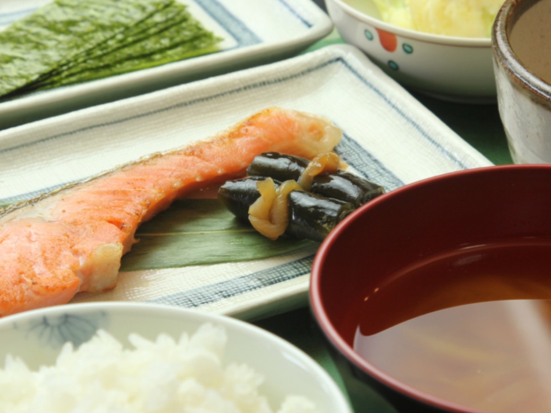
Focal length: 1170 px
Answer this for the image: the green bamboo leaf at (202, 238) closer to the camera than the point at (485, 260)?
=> no
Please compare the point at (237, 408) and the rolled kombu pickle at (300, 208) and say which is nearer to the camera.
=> the point at (237, 408)
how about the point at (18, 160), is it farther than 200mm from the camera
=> yes
